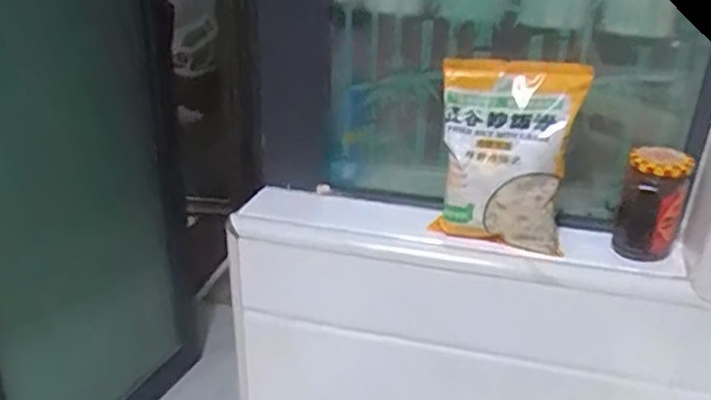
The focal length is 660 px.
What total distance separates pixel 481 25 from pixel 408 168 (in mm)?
212

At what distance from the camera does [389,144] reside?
84.0 centimetres

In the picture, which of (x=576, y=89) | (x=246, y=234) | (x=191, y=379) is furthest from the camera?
(x=191, y=379)

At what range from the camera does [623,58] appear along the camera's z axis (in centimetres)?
70.7

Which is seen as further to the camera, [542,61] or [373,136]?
[373,136]

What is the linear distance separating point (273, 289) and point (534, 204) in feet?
1.05

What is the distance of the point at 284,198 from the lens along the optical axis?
819mm

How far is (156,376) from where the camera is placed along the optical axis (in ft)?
6.81

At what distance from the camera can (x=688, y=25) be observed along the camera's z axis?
0.68 m

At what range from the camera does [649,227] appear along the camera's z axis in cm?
69.9

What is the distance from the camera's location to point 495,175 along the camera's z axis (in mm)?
700

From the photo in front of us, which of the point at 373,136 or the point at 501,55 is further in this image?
the point at 373,136

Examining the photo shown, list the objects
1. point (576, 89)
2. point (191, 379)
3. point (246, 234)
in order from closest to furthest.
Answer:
1. point (576, 89)
2. point (246, 234)
3. point (191, 379)

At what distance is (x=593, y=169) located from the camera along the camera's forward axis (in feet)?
2.53

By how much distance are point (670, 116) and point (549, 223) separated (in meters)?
0.18

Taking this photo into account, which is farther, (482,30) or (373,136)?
(373,136)

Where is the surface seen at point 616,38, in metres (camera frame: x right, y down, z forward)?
(0.275, -0.170, 0.700)

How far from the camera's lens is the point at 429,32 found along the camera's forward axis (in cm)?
76.4

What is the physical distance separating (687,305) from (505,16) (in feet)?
1.19

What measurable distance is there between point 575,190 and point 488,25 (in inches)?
8.70

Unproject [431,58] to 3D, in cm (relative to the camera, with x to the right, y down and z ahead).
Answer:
(8.9, -16.6, 78.1)

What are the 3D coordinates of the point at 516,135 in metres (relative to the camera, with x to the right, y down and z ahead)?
(0.167, -0.066, 0.688)

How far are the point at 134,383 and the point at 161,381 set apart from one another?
0.10m
